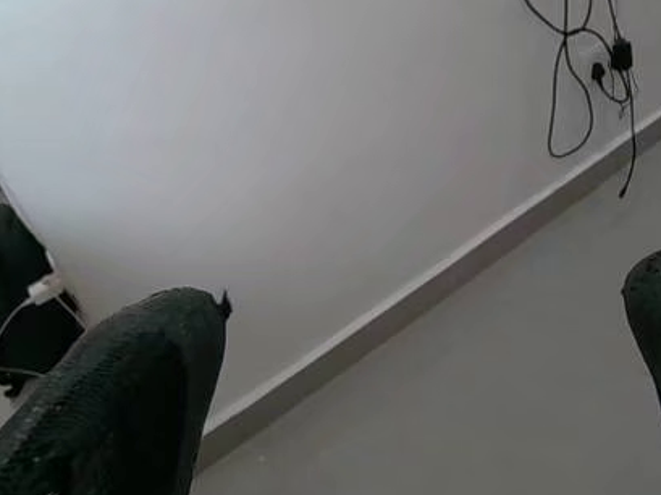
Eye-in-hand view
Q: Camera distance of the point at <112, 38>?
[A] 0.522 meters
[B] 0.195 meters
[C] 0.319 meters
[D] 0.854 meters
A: [D] 0.854 meters
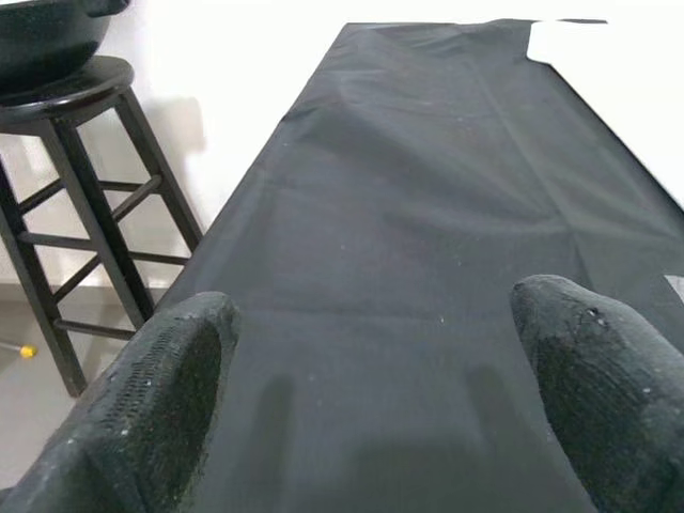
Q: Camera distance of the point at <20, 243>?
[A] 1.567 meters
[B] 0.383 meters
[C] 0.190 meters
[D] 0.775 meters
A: [D] 0.775 meters
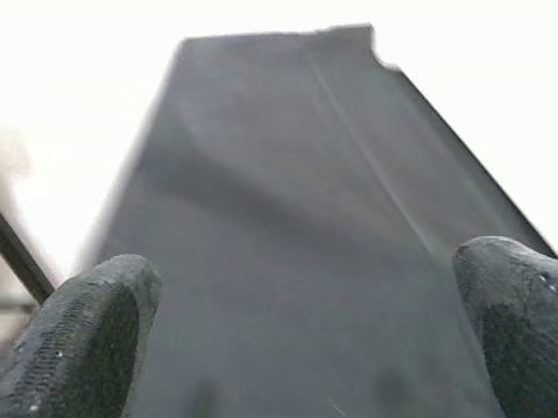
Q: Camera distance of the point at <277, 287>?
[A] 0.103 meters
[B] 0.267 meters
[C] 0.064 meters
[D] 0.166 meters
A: [B] 0.267 meters
